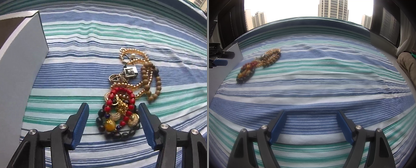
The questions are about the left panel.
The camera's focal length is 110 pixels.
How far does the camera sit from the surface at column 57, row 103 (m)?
Its depth is about 0.168 meters.

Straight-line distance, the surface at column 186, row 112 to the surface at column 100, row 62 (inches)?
It's about 9.0 inches.

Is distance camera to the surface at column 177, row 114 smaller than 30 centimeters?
Yes.

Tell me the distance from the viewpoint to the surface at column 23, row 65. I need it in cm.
13.4 centimeters from the camera.

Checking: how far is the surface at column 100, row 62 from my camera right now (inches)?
Around 8.4 inches.

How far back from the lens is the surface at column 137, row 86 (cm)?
It's 19.6 centimeters away.

